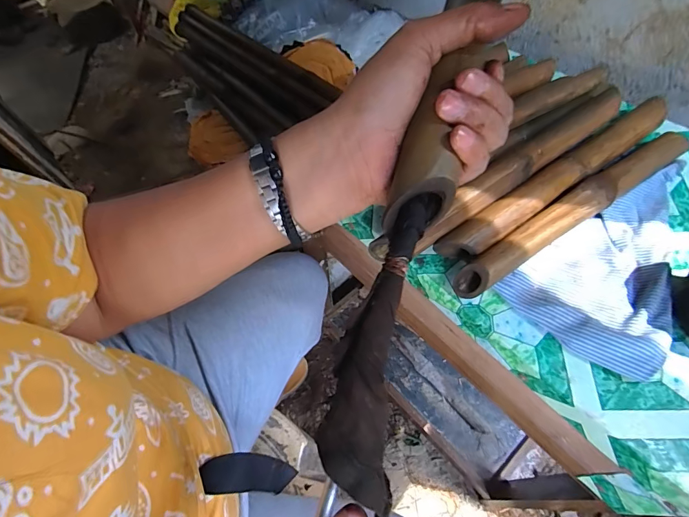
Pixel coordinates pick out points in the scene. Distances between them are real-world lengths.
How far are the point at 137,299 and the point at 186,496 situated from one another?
14.6 cm

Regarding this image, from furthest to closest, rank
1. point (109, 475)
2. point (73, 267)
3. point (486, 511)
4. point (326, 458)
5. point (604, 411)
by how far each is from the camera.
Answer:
point (486, 511) → point (604, 411) → point (73, 267) → point (109, 475) → point (326, 458)

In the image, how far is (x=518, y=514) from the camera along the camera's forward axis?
804 mm

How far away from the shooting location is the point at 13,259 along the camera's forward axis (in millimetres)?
197

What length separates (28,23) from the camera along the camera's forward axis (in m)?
1.896

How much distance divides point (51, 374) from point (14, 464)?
40mm

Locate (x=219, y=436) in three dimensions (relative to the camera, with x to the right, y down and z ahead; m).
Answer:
(-0.123, 0.175, 0.379)

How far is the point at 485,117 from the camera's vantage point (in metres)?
0.197

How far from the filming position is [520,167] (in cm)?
40.7

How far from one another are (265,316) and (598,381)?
0.371 m

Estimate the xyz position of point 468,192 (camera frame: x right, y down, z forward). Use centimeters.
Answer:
(12.4, -6.7, 39.3)

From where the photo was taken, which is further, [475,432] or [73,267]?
[475,432]

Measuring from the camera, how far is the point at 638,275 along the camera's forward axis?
39.6 centimetres

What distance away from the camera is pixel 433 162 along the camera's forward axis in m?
0.194

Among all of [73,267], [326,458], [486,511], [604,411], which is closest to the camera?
[326,458]

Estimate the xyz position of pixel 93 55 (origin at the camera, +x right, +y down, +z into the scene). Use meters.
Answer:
(-1.169, -0.948, 1.770)

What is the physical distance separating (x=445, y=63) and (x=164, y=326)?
0.423 metres

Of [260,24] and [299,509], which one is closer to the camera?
[299,509]

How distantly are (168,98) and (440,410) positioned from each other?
1405 mm

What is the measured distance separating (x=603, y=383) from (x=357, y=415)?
296 mm

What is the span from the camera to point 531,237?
0.383 meters

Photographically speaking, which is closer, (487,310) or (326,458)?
(326,458)

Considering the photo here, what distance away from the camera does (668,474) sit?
1.045 ft
